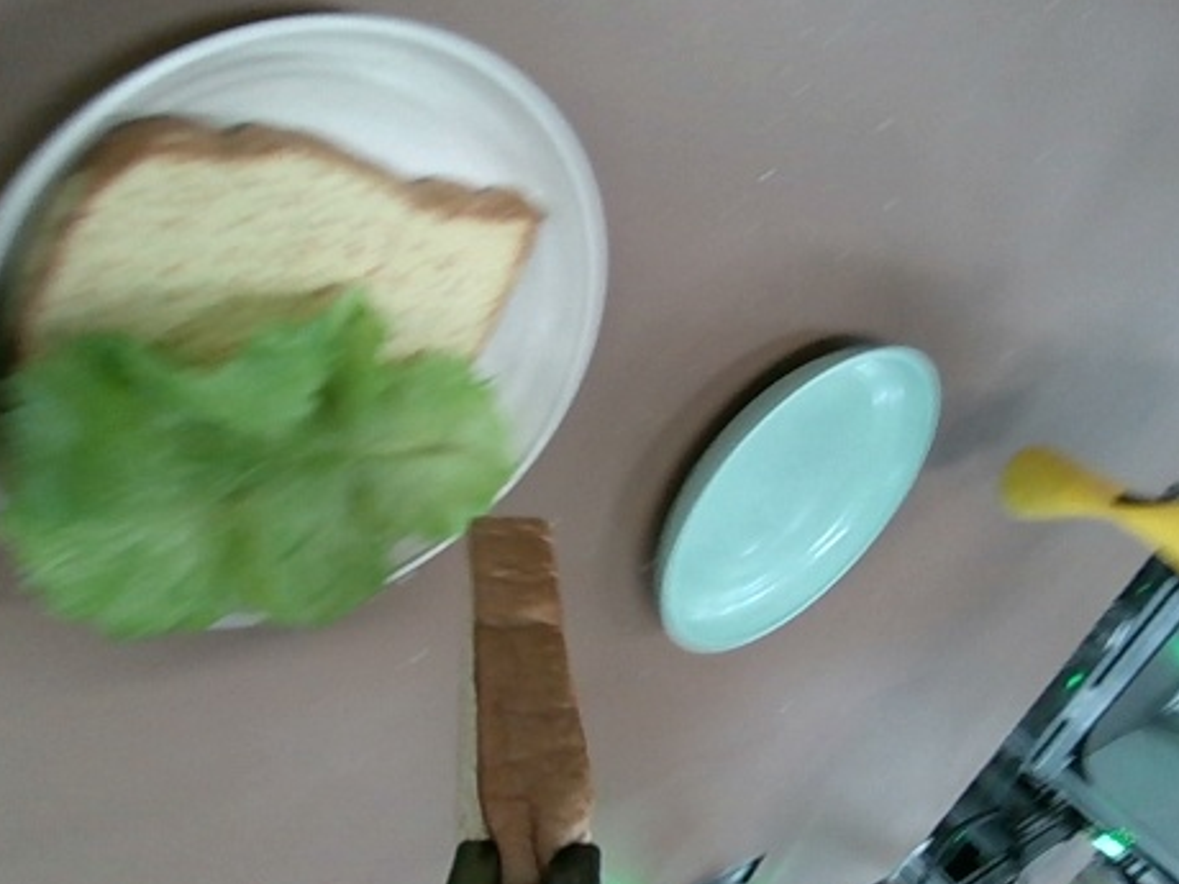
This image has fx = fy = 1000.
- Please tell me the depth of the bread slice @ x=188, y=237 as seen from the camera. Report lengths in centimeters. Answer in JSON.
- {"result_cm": 26.0}
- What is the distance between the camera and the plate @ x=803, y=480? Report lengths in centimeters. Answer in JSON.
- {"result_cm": 57.7}
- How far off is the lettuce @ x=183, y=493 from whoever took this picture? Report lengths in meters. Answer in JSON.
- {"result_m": 0.278}
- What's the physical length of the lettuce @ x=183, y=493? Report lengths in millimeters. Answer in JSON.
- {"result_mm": 160}
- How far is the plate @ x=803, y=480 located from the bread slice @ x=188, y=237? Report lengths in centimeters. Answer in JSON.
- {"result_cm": 39.5}
